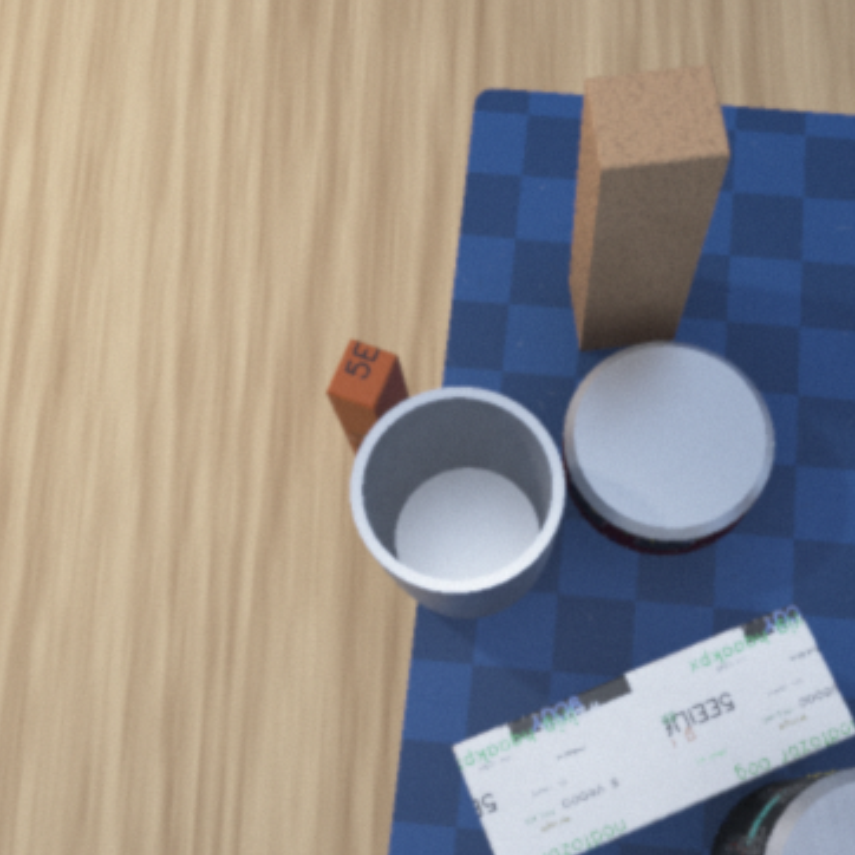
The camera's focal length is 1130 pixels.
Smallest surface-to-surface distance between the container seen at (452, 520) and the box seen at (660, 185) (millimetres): 60 millimeters
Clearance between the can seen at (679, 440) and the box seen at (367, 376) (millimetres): 64 millimeters
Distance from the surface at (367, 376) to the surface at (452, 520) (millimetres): 82 millimeters
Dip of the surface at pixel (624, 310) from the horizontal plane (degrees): 90 deg
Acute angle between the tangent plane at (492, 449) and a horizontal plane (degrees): 86 deg
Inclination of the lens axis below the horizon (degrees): 70 deg
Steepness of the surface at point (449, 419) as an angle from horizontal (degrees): 88 deg
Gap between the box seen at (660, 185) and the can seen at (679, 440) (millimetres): 12 millimeters
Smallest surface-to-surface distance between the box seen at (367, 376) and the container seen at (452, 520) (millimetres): 6 millimeters
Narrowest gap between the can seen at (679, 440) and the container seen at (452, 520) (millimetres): 10 millimeters
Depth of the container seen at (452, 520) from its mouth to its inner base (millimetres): 72 millimeters
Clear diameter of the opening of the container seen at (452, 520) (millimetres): 68 millimeters
